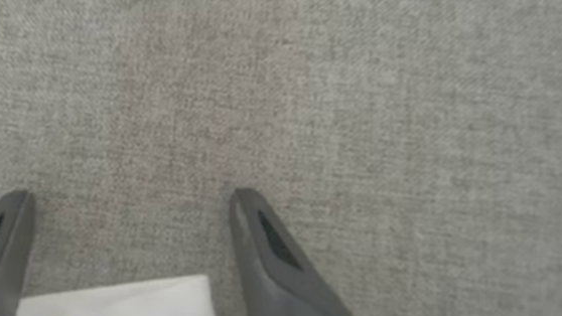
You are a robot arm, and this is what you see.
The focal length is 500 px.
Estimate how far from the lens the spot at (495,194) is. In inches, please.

4.3 in

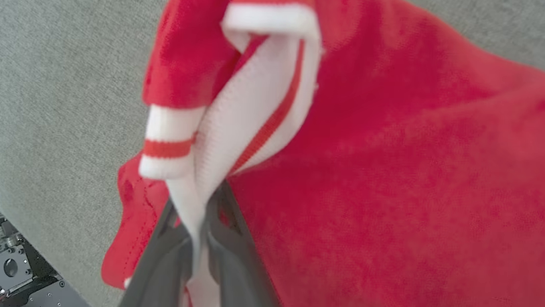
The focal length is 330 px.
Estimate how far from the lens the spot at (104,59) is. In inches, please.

5.8 in

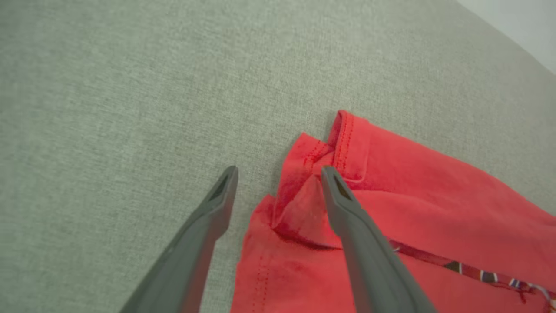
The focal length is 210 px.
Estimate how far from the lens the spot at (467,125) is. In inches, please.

7.3 in

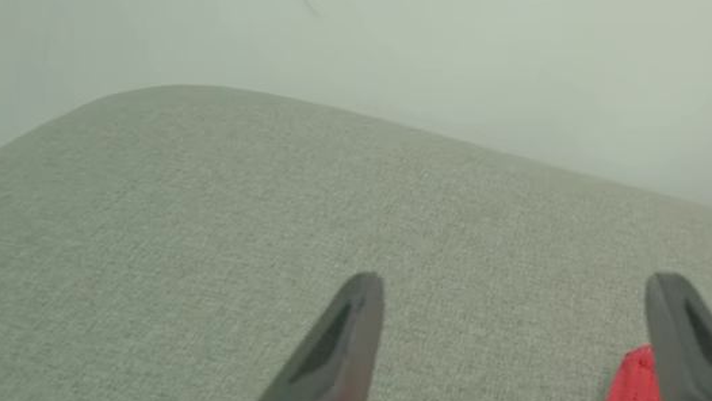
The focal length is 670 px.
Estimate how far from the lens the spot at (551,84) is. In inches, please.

21.6 in

